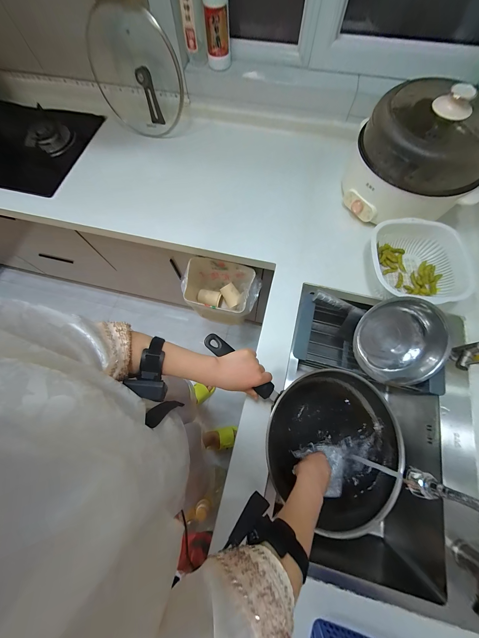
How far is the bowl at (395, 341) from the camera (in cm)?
57.5
